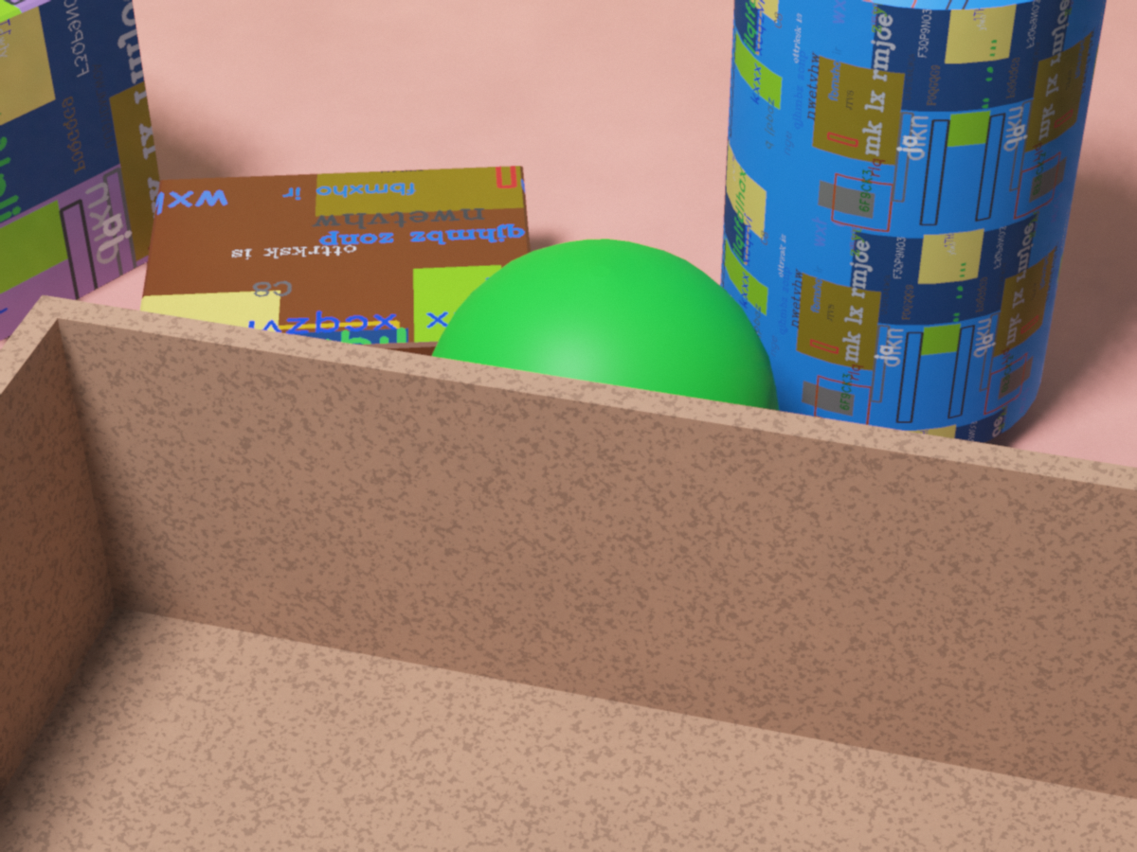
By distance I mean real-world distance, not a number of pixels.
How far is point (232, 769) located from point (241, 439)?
6.1 cm

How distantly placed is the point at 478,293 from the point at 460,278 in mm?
63

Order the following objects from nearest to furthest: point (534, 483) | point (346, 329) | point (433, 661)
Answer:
point (534, 483)
point (433, 661)
point (346, 329)

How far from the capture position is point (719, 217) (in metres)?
0.537

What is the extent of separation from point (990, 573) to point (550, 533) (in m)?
0.078

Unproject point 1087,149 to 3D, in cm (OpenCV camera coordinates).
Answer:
(13.7, -7.3, 56.1)

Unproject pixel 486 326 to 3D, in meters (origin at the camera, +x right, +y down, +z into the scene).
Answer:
(-0.015, -0.019, 0.397)

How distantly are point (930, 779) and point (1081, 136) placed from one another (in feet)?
0.443

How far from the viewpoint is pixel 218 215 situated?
1.603 ft

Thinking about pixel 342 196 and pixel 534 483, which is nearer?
pixel 534 483

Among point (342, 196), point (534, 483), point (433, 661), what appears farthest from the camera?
point (342, 196)

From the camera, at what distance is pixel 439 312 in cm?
45.9

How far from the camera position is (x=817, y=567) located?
369 millimetres

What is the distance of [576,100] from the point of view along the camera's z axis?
22.90 inches

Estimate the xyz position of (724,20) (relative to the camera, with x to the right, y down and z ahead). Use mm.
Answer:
(45, -118, 616)

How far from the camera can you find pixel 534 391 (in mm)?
361

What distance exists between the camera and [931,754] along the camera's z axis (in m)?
0.391

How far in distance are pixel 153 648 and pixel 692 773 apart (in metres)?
0.109

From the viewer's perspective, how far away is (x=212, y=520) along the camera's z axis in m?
0.401

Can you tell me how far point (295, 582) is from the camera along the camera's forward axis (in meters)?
0.406

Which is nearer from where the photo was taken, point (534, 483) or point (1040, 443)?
point (534, 483)
